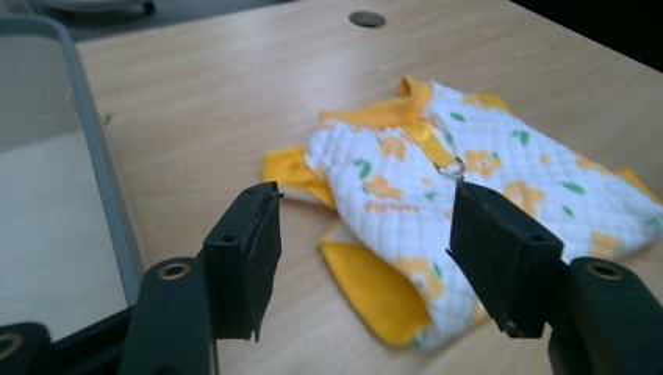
<question>Of the two, the spot at <149, 185> and the spot at <269, 130>, which one is farther back?</question>
<answer>The spot at <269, 130>.</answer>
<question>Checking: how far is the spot at <86, 60> from the spot at <241, 263>?</question>
<answer>37.0 centimeters.</answer>
<question>Pick the nearer of the spot at <288, 125> and the spot at <241, 263>.</question>
<answer>The spot at <241, 263>.</answer>
